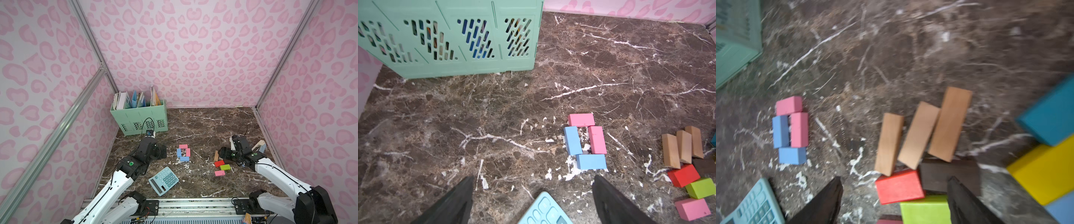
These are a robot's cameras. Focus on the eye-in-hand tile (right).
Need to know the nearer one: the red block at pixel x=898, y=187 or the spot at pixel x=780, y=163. the red block at pixel x=898, y=187
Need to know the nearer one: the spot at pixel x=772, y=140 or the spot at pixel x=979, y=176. the spot at pixel x=979, y=176
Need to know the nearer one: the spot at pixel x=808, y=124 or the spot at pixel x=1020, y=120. the spot at pixel x=1020, y=120
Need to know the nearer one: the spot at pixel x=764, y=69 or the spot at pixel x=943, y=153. the spot at pixel x=943, y=153
